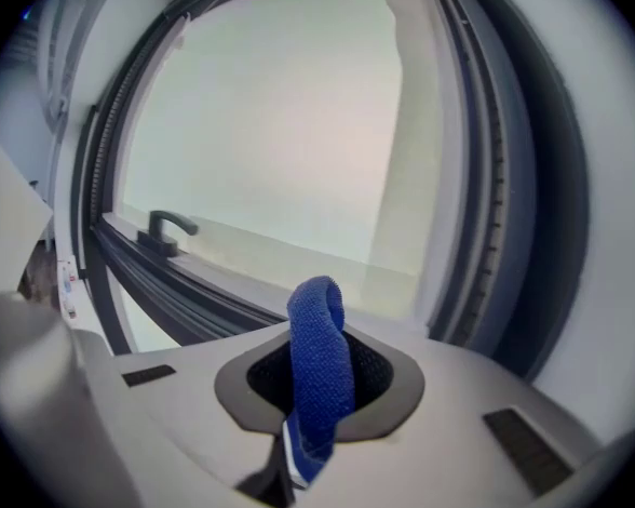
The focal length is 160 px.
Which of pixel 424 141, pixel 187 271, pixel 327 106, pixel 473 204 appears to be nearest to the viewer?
pixel 473 204

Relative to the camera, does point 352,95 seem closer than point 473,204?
No

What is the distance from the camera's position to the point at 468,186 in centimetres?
8.6

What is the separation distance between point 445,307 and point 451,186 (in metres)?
0.10

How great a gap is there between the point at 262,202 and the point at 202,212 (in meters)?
0.10

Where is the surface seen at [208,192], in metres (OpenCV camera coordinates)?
(-0.149, -0.081, 0.191)

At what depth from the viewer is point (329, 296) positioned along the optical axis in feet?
0.30

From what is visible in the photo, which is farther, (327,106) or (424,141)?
(327,106)

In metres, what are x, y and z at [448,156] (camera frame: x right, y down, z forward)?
(0.112, -0.082, 0.101)

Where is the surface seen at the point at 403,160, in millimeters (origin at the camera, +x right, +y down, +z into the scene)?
(80, -87, 127)

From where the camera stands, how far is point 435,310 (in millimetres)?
110

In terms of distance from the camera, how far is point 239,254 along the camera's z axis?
19.7 cm

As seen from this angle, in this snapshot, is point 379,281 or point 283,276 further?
point 283,276

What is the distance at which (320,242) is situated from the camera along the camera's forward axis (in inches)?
6.60

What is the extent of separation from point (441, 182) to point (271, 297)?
19.9cm

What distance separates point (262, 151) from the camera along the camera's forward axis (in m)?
0.16

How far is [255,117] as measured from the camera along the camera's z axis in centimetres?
15.5

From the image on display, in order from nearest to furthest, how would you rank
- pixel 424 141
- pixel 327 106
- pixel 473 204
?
pixel 473 204 → pixel 424 141 → pixel 327 106

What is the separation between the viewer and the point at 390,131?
126 millimetres

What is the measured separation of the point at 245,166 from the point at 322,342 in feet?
0.65

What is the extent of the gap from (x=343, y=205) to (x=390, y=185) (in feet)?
0.16

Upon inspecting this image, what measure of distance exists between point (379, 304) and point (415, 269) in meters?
0.05

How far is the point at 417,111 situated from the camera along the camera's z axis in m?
0.11
